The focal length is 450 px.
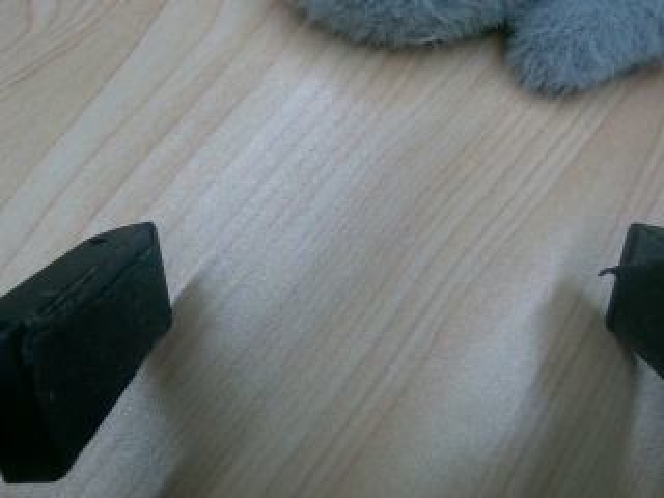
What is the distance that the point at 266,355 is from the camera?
9.3cm

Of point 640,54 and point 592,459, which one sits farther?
point 640,54

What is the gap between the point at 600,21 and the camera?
0.104 metres

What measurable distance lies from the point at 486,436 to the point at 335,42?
0.348 ft

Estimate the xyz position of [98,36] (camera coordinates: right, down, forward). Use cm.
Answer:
(-6.6, -6.0, 13.0)

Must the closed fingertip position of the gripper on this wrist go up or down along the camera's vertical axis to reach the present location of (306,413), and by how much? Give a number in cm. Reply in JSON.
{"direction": "down", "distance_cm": 3.0}

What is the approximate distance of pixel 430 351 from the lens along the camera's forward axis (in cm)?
9.2

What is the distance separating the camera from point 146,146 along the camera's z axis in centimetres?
11.5

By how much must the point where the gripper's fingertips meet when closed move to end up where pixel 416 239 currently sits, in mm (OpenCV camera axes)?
(3, -4, -9)

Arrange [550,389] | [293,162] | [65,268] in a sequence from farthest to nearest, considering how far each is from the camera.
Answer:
[293,162] > [550,389] > [65,268]

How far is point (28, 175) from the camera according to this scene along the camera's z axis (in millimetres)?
113

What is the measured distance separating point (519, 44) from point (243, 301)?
0.309 feet

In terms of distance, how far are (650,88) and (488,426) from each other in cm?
10.0

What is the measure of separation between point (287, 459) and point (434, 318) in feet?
0.133

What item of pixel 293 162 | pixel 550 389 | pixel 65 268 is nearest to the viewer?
pixel 65 268

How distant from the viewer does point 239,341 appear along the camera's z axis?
0.095 meters

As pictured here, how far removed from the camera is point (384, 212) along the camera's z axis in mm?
105

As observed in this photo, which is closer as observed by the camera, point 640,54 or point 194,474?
point 194,474

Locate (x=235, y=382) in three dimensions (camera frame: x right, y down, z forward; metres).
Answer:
(-0.019, 0.027, 0.092)

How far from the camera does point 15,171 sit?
113mm

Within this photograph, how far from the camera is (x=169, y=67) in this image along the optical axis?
0.408 ft

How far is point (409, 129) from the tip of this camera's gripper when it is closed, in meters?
0.033

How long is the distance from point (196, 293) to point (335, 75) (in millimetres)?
67

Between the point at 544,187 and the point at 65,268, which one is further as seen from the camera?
the point at 544,187

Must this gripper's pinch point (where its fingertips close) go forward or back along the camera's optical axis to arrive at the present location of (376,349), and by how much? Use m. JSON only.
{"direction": "back", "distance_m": 0.018}

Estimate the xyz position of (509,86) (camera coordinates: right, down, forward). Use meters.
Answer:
(0.047, -0.043, 0.117)
